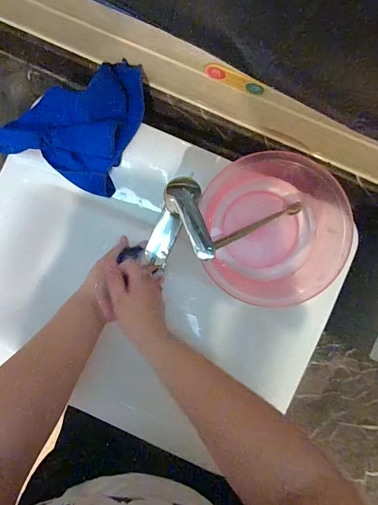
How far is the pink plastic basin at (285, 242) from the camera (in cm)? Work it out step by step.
Edges: (278, 151), (278, 308)
Actual size ≈ 22.3 cm
Size in the image = 308 − 151 = 157 px
Focal length ≈ 340 px
Distance = focal length × actual size / size in the image = 340 × 22.3 / 157 = 48.3 cm
